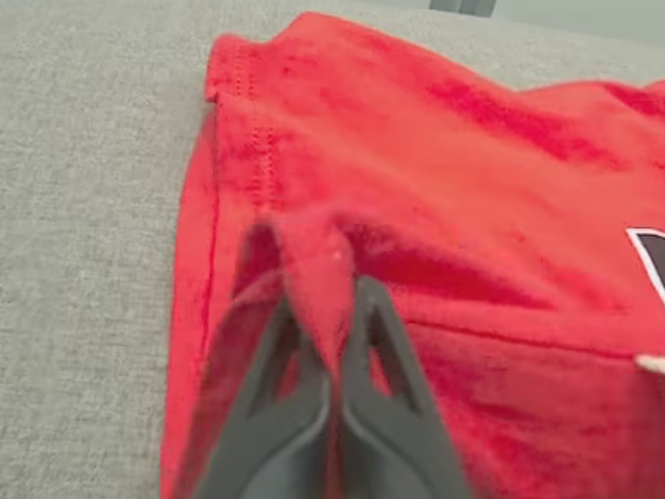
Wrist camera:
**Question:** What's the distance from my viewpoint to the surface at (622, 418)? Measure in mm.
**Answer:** About 138 millimetres.

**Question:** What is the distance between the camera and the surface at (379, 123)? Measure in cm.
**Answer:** 27.6 centimetres from the camera.

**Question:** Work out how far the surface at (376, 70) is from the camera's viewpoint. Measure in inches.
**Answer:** 11.4 inches.

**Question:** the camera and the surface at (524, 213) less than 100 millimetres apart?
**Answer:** no

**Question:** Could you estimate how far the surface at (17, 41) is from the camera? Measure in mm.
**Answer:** 314 millimetres.

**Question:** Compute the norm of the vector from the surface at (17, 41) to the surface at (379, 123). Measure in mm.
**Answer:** Approximately 160 millimetres.

